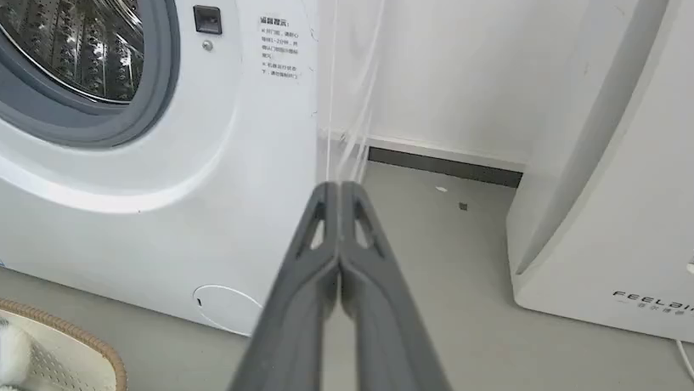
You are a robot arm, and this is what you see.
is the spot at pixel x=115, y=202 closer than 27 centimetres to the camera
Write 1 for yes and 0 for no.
0
